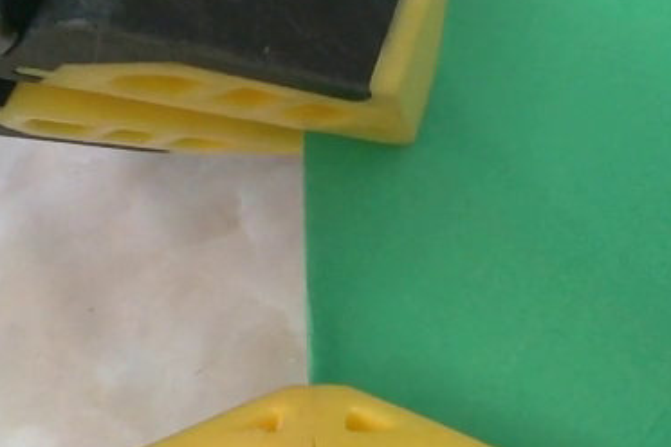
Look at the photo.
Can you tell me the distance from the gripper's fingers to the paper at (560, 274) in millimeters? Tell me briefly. 44 mm from the fingertips.
